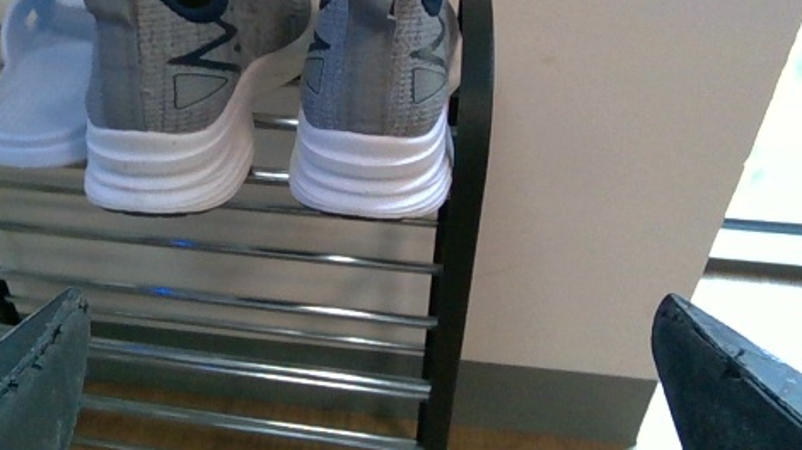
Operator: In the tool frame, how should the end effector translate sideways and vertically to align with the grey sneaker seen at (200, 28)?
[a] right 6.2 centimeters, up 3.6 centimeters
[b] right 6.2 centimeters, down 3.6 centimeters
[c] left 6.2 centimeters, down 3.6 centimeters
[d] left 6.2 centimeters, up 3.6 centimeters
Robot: c
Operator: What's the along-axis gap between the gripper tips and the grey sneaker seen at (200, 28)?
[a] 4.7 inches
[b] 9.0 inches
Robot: b
